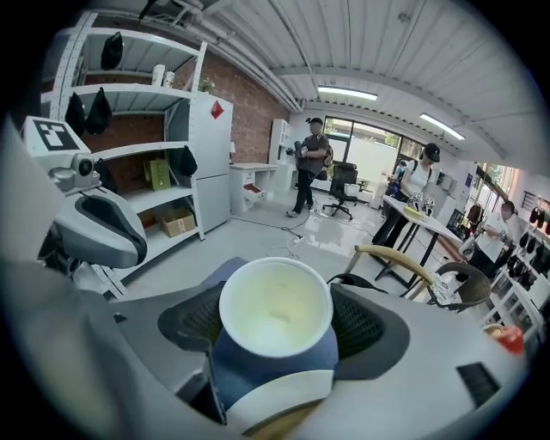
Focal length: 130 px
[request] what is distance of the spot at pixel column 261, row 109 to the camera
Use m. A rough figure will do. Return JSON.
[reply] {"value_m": 2.37}
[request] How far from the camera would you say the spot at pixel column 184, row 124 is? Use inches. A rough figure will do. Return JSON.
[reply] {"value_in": 34}
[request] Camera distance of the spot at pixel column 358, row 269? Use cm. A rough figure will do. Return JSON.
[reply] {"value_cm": 128}
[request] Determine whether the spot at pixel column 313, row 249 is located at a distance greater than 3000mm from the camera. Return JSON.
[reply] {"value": false}
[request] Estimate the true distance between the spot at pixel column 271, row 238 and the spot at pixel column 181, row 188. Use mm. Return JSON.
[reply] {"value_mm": 1161}
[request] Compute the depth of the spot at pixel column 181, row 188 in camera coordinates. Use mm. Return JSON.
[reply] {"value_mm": 1098}
